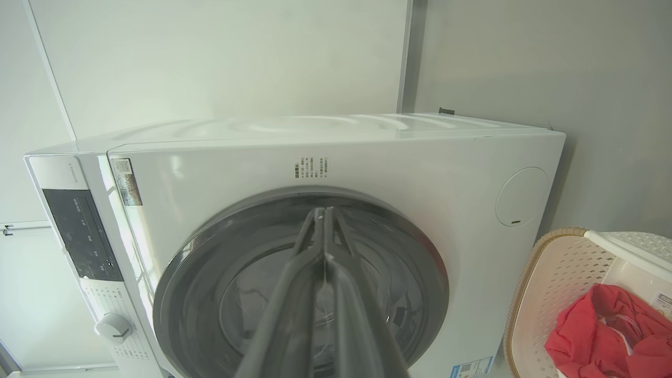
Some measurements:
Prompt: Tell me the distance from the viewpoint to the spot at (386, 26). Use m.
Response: I'd say 0.779 meters.

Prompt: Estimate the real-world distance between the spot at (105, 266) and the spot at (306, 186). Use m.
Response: Around 0.385 meters.

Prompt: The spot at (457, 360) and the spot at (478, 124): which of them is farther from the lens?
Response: That would be the spot at (457, 360).

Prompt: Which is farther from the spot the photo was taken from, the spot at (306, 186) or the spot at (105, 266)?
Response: The spot at (105, 266), by depth.

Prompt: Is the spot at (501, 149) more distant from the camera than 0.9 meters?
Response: no

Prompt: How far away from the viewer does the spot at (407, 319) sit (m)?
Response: Approximately 0.473 meters.

